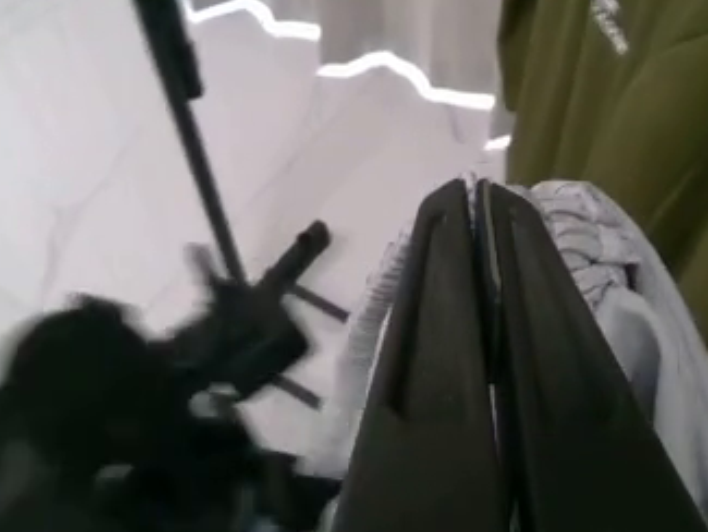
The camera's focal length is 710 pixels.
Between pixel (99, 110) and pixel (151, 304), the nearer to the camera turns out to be pixel (151, 304).
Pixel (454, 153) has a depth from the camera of 1.35 meters.
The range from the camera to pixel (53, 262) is 1.26 meters.
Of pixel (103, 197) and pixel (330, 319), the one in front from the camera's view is pixel (330, 319).
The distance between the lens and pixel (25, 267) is 1.25 meters.
